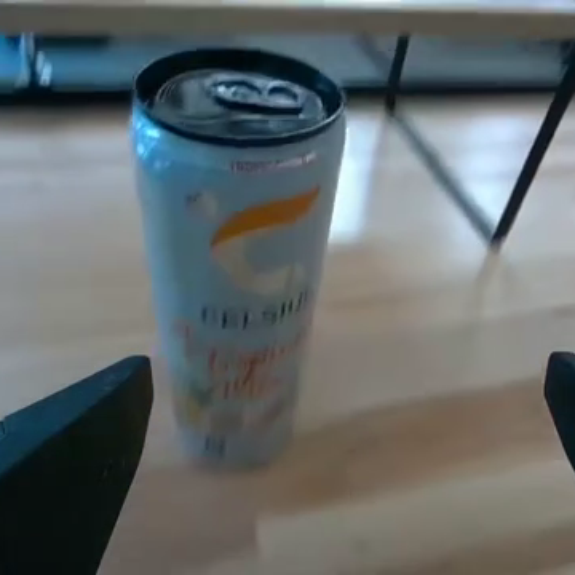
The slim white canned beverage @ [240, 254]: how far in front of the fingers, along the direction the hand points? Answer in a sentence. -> In the gripper's forward direction, the gap from the tips to the slim white canned beverage @ [240, 254] measures 0.032 meters.
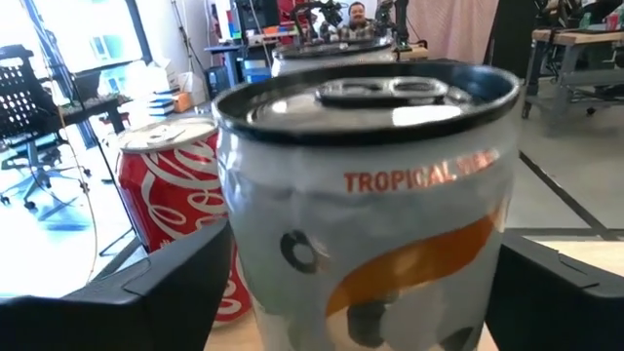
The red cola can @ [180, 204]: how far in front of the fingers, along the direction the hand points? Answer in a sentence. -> In the gripper's forward direction, the gap from the tips to the red cola can @ [180, 204] measures 0.042 meters.
